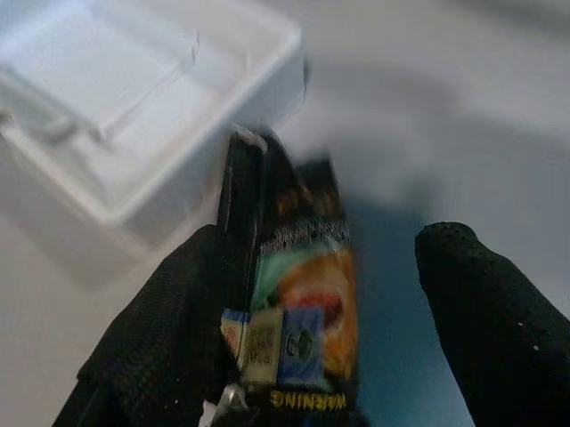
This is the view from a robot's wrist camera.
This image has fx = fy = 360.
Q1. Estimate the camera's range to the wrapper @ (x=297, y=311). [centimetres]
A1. 10.1 centimetres.

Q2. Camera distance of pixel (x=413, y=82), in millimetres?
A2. 183 millimetres.

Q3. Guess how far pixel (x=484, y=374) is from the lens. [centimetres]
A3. 7.0 centimetres.

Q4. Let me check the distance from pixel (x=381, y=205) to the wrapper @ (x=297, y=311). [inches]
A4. 3.0 inches.

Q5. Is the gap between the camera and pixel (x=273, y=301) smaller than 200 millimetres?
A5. Yes.

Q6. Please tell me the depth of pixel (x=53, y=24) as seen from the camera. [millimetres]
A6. 188 millimetres.

